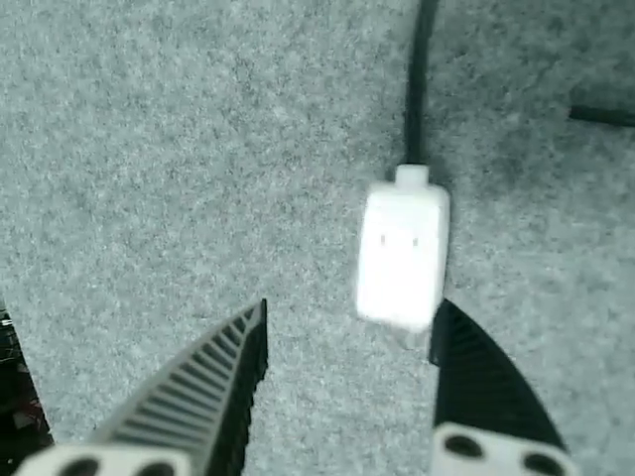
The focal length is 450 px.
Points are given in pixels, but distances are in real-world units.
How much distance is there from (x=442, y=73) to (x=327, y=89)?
0.05 metres

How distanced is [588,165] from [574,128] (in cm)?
1.4

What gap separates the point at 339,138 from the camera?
19.8 cm

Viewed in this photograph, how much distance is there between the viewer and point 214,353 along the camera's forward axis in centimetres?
10.1

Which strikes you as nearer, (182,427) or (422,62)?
(182,427)

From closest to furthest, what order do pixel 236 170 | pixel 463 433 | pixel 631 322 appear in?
1. pixel 463 433
2. pixel 631 322
3. pixel 236 170

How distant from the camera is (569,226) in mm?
166

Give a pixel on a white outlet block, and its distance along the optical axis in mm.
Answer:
[404, 259], 170 mm

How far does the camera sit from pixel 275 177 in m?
0.22

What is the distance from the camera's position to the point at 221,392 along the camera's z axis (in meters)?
0.09

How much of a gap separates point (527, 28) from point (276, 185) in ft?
0.40

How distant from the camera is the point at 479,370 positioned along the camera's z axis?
0.313ft

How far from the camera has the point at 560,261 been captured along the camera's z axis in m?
0.17

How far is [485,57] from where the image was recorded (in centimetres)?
16.3

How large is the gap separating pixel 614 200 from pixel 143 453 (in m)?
0.17

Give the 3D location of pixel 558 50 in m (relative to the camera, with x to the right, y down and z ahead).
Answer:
(0.085, -0.063, 0.153)

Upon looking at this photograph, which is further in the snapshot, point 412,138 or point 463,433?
point 412,138

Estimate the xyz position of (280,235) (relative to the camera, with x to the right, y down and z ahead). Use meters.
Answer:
(-0.013, 0.000, 0.226)
